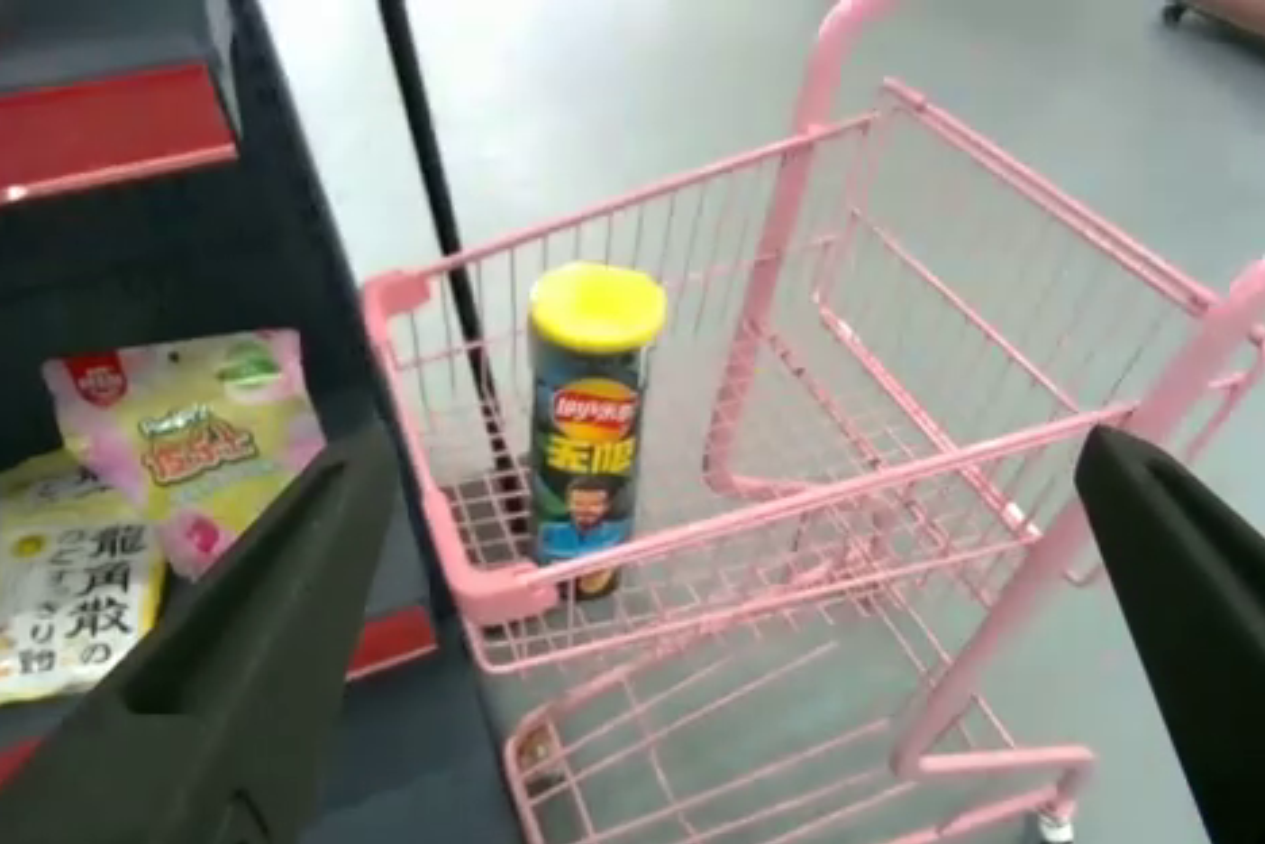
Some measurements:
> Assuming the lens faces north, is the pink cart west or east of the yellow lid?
east
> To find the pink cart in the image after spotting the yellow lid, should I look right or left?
right
